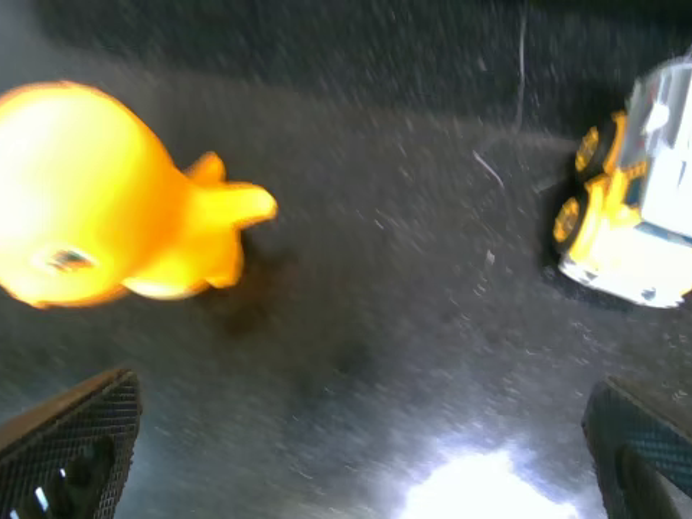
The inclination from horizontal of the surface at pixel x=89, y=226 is 55 degrees.
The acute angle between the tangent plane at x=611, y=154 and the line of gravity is 11 degrees.
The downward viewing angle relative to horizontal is 74 degrees.
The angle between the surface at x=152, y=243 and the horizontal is 90 degrees.
